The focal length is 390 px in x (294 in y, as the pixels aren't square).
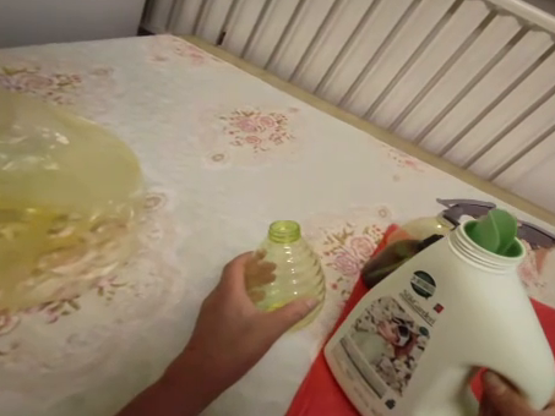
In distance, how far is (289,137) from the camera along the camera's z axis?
803mm

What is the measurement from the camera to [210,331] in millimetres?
356

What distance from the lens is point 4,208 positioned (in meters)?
0.510

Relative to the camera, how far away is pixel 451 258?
0.305 meters

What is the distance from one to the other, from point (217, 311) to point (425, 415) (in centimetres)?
21.3

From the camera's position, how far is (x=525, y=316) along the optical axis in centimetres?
29.4

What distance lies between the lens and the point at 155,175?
60.5 cm

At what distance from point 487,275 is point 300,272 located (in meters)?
0.159

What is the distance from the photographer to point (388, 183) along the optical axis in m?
0.794

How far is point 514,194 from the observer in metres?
1.005

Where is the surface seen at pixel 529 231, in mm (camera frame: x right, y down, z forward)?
(330, 46, 477)

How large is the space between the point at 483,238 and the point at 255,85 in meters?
0.808

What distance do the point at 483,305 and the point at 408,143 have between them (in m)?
0.776

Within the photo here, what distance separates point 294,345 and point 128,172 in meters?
0.316

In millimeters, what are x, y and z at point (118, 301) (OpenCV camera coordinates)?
(-149, 117, 468)

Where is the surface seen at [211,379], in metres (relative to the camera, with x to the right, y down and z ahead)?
(-0.041, 0.158, 0.335)

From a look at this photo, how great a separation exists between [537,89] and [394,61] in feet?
1.177

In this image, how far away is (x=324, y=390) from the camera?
447 millimetres
